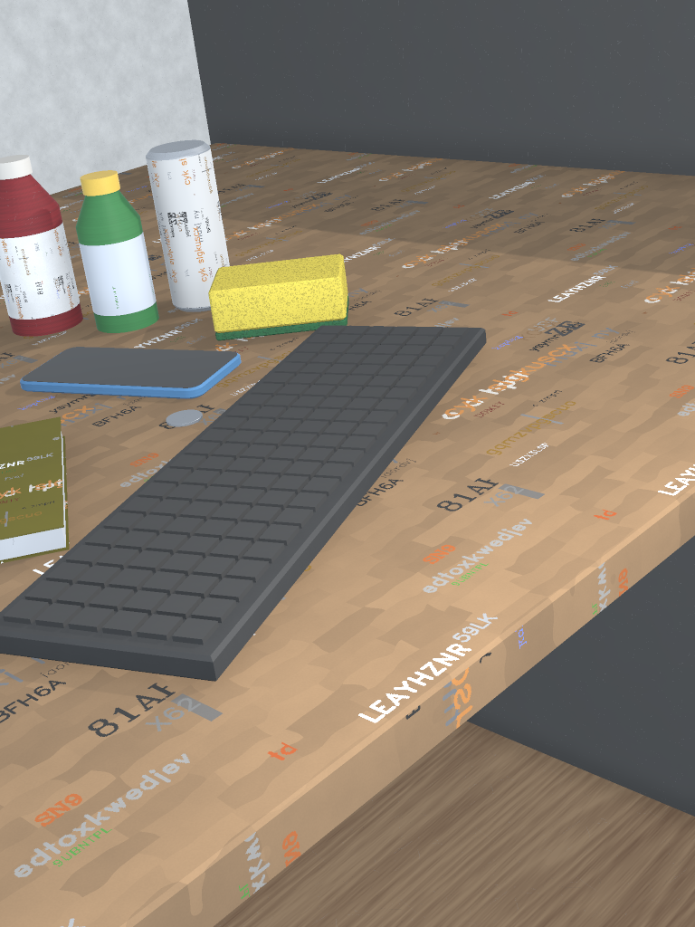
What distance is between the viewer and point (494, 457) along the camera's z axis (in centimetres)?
79.1

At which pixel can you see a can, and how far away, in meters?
(188, 220), 1.086 meters

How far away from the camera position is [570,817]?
5.584 ft

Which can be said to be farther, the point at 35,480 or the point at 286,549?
the point at 35,480

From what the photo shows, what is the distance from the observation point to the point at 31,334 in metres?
1.117

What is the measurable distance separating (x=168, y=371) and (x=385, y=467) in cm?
24.8

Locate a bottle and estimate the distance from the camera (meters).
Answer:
(114, 257), 1.070 meters

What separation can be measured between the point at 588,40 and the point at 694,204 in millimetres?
234

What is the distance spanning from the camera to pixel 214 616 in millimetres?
630

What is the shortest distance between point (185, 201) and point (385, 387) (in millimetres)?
306

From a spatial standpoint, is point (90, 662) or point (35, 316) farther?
point (35, 316)

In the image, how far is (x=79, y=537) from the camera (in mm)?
762

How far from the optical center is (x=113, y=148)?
3899mm

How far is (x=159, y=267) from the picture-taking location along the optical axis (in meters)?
1.265

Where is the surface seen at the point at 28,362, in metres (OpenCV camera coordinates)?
(-0.252, -0.080, 1.056)

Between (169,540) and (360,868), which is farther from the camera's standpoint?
(360,868)

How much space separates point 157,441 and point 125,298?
24.6 cm

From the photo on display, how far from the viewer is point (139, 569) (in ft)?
2.234

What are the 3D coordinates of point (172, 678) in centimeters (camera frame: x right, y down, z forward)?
(-8.1, 9.9, 61.7)
